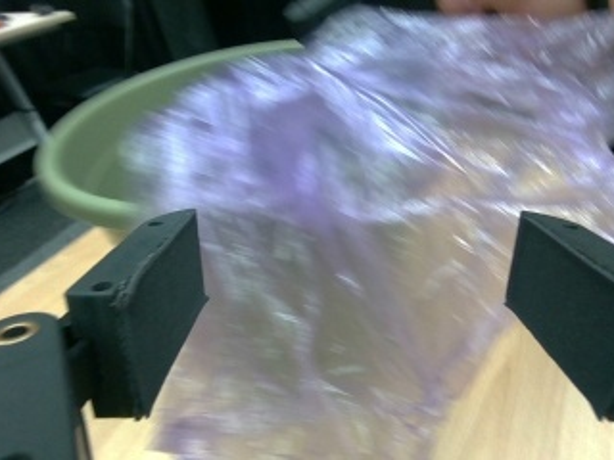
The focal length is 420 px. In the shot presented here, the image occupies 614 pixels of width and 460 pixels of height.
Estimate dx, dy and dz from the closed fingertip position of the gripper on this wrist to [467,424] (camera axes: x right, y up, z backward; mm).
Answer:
(92, -121, -156)

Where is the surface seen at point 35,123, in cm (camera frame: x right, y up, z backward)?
(-116.2, 45.7, -181.9)

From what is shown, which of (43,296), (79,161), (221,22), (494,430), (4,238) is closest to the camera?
(79,161)

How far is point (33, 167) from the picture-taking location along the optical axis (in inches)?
81.81

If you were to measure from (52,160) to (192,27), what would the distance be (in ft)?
4.527

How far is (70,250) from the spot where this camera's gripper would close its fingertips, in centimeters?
47.9

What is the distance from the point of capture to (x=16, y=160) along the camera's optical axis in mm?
2002

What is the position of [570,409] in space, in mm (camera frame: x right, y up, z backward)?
(175, -119, -267)

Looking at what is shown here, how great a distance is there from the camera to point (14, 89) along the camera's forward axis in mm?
1725

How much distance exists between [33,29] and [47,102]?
0.491 m

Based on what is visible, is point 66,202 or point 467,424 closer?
point 66,202

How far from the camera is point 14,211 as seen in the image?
1.914m

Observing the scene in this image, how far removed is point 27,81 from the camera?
6.239 ft

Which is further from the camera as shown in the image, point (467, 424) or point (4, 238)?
point (4, 238)

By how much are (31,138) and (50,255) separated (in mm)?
599

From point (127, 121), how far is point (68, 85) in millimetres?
1921

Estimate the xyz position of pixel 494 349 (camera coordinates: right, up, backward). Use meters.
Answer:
(0.142, -0.091, -0.310)

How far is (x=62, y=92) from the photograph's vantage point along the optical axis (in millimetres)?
1788

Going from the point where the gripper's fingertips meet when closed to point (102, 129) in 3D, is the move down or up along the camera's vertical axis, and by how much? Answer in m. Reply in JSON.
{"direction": "up", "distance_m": 0.072}

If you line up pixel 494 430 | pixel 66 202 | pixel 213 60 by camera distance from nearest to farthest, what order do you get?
pixel 66 202 < pixel 494 430 < pixel 213 60

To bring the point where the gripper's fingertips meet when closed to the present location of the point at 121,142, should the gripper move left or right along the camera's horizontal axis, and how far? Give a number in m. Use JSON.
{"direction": "left", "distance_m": 0.138}

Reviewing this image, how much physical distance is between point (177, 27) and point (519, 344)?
1473 millimetres

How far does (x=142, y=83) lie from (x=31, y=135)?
192.9cm

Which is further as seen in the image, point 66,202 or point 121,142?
point 121,142

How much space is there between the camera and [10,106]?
72.25 inches

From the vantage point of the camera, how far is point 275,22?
1.328 m

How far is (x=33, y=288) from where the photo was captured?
447 millimetres
